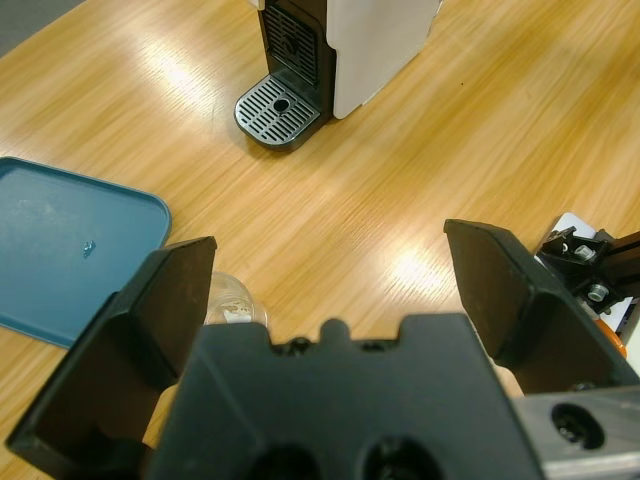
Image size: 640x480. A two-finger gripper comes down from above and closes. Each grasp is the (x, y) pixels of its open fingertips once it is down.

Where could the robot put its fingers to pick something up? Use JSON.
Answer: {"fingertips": [[217, 321], [251, 274]]}

